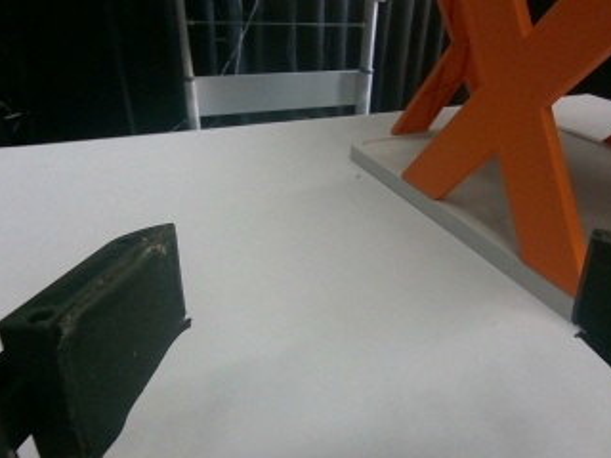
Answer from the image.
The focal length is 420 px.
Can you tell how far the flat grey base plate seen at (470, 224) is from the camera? 0.234 meters.
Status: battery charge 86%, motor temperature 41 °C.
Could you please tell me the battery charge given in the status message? 86%
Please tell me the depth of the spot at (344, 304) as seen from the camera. 0.193 meters.
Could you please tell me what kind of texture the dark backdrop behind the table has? Vertical folds
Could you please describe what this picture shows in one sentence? Two dark gripper fingers are held over a white tabletop, with an orange X-shaped structure on a flat grey base to the right and a white frame in front of dark curtains behind.
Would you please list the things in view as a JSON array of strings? ["dark gripper fingers", "white tabletop", "orange crossed structure", "flat grey base", "white frame", "dark curtain"]
